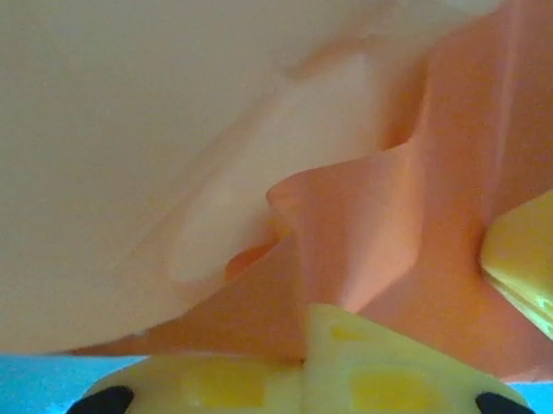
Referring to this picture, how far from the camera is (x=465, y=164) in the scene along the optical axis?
0.515 ft

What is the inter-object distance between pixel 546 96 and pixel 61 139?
157mm

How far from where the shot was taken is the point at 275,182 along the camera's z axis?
121 millimetres

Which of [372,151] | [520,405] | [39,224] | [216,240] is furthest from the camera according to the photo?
[372,151]

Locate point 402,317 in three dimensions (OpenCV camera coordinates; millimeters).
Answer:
(34, 30, 148)

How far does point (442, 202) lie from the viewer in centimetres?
15.3

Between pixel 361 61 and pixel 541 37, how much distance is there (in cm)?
8.3

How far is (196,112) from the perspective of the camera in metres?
0.11

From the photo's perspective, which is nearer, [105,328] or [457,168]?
[105,328]

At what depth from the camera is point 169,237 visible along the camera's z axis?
10.9 centimetres

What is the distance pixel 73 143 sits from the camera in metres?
0.10

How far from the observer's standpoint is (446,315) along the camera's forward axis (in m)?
0.16

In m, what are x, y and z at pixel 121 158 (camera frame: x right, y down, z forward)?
(-0.029, -0.009, 0.101)

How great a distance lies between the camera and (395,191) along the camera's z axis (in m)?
0.14

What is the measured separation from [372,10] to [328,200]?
0.161 ft

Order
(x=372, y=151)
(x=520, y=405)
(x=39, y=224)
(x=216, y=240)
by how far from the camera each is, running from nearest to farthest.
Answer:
(x=520, y=405), (x=39, y=224), (x=216, y=240), (x=372, y=151)

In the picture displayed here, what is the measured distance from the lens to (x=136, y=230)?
0.343 ft

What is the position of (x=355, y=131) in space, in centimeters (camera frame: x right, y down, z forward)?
(2.0, -1.9, 13.3)

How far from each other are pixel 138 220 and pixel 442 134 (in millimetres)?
90

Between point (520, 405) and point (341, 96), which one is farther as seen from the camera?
point (341, 96)

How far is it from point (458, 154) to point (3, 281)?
120 mm

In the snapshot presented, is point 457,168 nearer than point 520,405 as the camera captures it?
No
